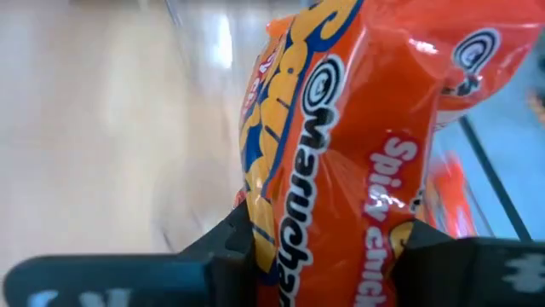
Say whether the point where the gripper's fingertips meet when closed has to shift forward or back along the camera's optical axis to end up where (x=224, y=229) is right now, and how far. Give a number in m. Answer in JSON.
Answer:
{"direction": "back", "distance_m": 0.040}

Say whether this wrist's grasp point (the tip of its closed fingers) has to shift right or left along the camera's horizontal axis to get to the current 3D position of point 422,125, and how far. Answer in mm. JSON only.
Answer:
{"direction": "right", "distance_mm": 21}

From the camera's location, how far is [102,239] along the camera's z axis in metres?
0.261

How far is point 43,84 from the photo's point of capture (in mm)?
322

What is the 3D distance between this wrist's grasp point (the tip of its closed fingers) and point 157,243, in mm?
212

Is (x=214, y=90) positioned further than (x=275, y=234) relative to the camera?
Yes

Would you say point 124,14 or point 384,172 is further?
point 124,14

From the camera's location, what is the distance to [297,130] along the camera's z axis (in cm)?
6.5

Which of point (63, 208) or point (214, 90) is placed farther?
point (214, 90)

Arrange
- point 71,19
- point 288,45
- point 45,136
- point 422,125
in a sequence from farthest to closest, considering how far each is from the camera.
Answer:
point 71,19
point 45,136
point 288,45
point 422,125

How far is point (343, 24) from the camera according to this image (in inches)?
2.38

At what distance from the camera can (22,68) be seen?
0.327 m

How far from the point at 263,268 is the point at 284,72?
5.2 cm

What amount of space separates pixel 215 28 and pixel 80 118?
22.2 cm

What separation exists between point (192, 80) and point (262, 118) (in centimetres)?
31.1

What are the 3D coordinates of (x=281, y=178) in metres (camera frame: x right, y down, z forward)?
(0.002, 0.006, 0.067)

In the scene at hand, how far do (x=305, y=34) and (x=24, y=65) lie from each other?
1.333ft

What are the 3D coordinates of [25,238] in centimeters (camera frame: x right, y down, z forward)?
(-22.5, 7.8, 25.0)

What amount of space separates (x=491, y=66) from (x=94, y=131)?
1.148 feet

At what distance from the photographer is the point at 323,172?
0.060m

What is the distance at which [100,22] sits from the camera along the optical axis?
379 millimetres

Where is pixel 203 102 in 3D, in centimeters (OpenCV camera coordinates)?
(-8.6, -6.4, 35.1)

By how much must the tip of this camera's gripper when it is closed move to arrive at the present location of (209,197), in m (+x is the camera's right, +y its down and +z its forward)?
(-0.077, 0.029, 0.189)

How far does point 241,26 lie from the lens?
42.0 cm

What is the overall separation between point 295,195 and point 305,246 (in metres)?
0.011

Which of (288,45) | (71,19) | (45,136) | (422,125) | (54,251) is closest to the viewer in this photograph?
(422,125)

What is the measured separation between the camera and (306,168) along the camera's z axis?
61mm
